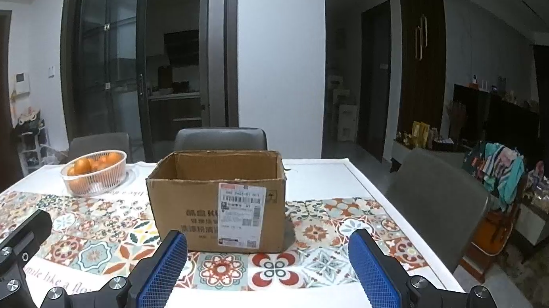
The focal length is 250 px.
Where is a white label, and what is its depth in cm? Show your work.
Pixel: (240, 213)
Edge pixels: (217, 213), (262, 218)
Span in pixels = sqrt((262 - 217)^2 + (218 - 213)^2) = 45 px
True span ≈ 7.4 cm
Depth = focal length * true span / span in pixels = 250 * 7.4 / 45 = 41.1 cm
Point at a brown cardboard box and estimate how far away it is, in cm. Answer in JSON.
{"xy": [183, 186], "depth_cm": 37.4}
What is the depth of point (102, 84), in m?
1.610
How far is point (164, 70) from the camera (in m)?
3.453
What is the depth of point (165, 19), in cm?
308.3
